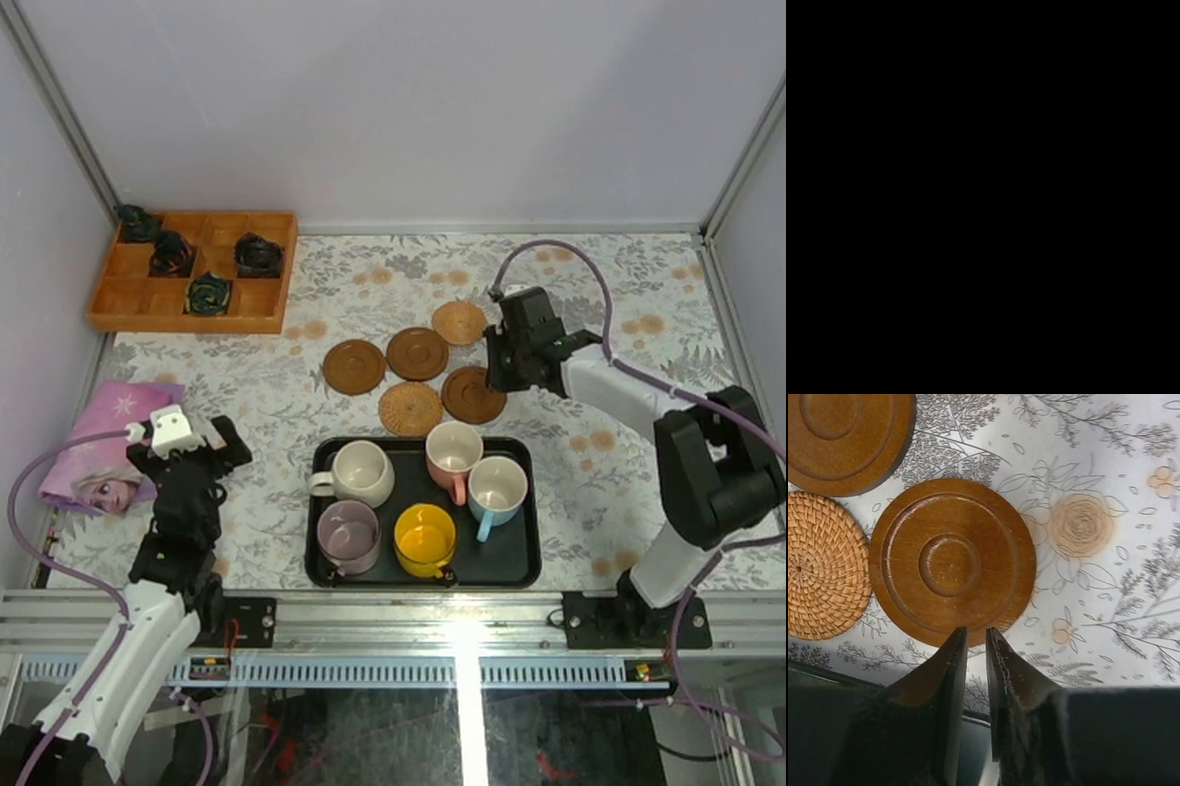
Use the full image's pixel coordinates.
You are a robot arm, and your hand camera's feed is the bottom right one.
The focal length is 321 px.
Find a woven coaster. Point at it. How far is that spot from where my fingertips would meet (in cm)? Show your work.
Where the fingertips would meet: at (976, 633), depth: about 14.9 cm
Woven coaster: at (804, 565), depth: about 22.6 cm
Ahead = object depth - fingertip depth = 22.6 - 14.9 = 7.7 cm
Right of the fingertips: about -12.2 cm
Down from the fingertips: about -3.8 cm
Straight-line distance = sqrt(ahead^2 + right^2 + down^2) = sqrt(7.7^2 + (-12.2)^2 + (-3.8)^2) = 14.9 cm
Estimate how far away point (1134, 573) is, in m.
0.196
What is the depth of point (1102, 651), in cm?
20.9
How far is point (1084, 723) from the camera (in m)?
0.031
